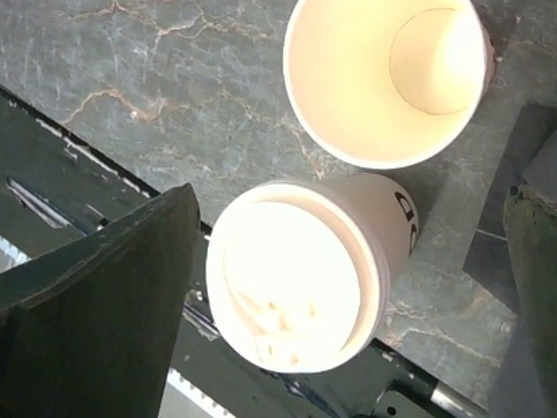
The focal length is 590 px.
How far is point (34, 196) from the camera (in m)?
0.480
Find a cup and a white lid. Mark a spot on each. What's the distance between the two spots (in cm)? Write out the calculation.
Cup: pixel (313, 239), depth ≈ 25.1 cm
White lid: pixel (285, 293), depth ≈ 26.4 cm
Difference across the image ≈ 3.0 cm
Depth difference = 26.4 - 25.1 = 1.3 cm
Total distance = √(difference across the image² + depth difference²) = √(3.0² + 1.3²) = 3.3 cm
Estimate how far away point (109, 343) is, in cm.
9.6
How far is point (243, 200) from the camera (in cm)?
26.8
